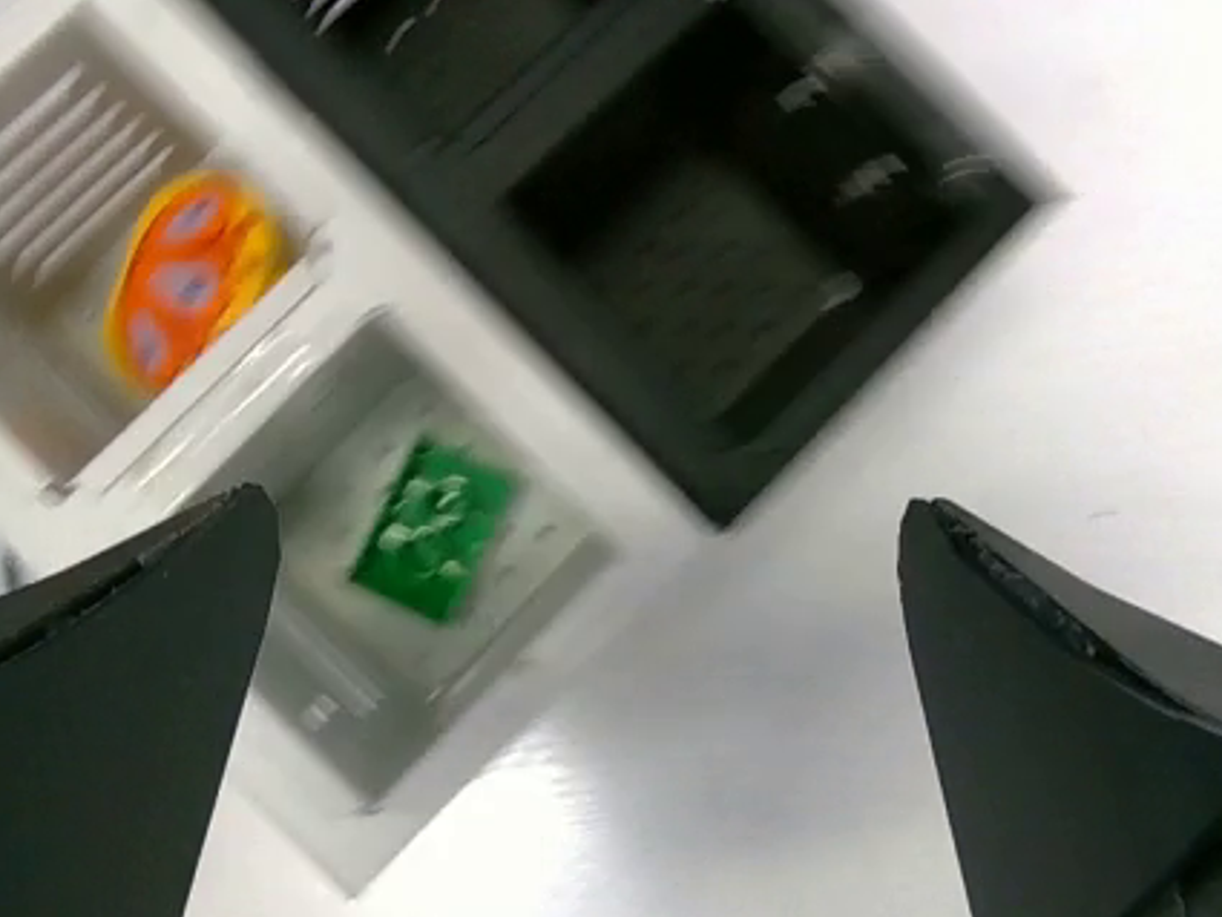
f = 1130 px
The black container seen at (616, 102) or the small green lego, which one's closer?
black container
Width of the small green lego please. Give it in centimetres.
3.3
